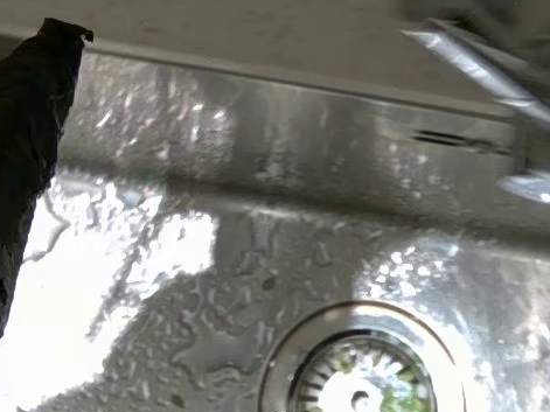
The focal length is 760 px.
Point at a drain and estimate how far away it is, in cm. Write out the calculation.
Position in the image: (360, 398)
Endpoints: (262, 407), (464, 407)
Size in the image = 464 - 262 = 202 px
Physical size ~ 11.2 cm
Depth = focal length * physical size / size in the image = 760 * 11.2 / 202 = 42.1 cm
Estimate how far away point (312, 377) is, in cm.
42.0
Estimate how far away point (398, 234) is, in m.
0.432
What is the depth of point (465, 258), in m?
0.435
